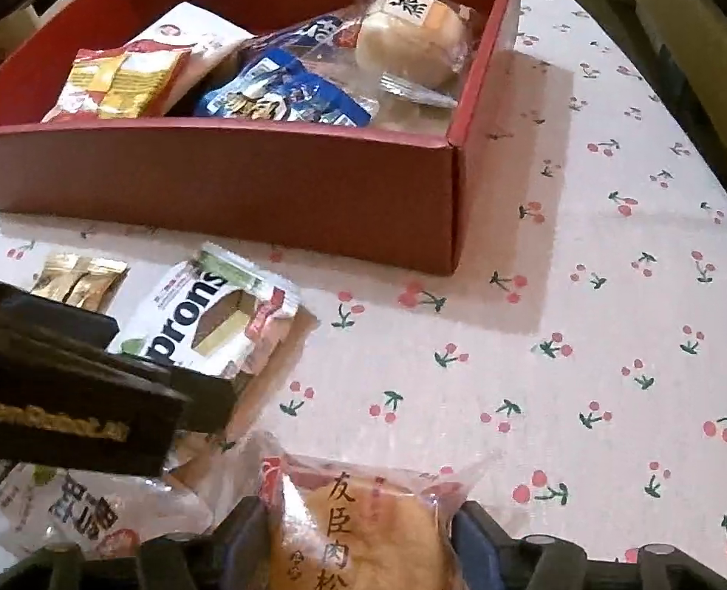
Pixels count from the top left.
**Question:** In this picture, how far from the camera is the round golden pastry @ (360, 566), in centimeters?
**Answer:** 11.9 cm

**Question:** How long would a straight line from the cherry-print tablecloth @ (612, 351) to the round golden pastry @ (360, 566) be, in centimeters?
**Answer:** 12.9 cm

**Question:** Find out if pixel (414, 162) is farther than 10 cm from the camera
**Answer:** yes

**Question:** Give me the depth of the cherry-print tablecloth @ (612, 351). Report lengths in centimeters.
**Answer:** 19.4 cm

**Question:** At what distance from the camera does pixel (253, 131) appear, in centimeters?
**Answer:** 17.9 cm

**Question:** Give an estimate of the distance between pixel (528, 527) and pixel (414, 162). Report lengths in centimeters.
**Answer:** 12.3 cm

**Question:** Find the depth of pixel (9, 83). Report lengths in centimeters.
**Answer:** 27.1 cm

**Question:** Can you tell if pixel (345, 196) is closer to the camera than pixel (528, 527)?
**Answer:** no

